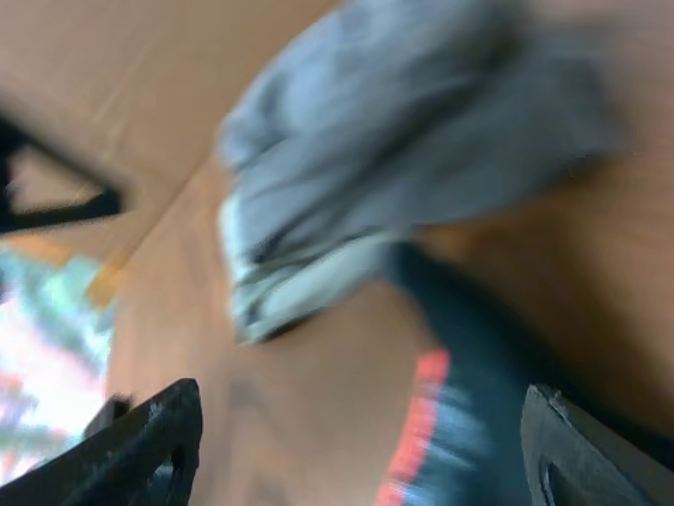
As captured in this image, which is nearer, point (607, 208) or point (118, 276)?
point (607, 208)

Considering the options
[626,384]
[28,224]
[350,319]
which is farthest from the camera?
[350,319]

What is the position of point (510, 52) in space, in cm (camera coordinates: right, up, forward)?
(10.8, 12.5, 27.7)

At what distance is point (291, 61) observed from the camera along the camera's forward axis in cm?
39.6

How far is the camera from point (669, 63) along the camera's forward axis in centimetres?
23.8

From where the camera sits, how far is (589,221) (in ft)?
0.759

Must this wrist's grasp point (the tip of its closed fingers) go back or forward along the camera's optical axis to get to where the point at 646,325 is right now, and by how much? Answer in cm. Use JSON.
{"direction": "forward", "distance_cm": 9.5}

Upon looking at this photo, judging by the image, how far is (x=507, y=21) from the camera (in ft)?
0.893

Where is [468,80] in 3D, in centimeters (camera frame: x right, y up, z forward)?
(8.2, 10.7, 27.9)

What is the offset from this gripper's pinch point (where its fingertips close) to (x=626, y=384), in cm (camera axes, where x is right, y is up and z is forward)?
(11.8, -2.1, 9.0)

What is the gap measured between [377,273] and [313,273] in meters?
0.049

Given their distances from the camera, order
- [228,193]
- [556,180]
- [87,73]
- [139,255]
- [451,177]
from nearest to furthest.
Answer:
[556,180]
[451,177]
[228,193]
[87,73]
[139,255]

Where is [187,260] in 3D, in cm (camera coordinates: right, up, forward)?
(-20.0, -1.0, 62.5)

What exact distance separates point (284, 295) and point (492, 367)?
20.7cm

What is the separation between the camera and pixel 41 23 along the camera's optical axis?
650mm

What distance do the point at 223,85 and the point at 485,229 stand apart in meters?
0.595

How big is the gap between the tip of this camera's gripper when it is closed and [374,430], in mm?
190

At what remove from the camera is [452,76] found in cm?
27.4

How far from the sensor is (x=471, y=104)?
285 mm

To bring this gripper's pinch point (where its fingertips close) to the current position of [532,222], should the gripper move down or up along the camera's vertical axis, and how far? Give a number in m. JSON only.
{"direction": "up", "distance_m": 0.052}

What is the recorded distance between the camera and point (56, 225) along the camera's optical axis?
0.224 meters

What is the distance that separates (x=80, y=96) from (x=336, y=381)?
2.150 feet

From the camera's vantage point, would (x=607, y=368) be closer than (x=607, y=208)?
Yes

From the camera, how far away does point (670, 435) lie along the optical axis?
0.167 meters

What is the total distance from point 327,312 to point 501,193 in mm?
159

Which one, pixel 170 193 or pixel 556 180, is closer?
pixel 556 180

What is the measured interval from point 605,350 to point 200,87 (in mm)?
710
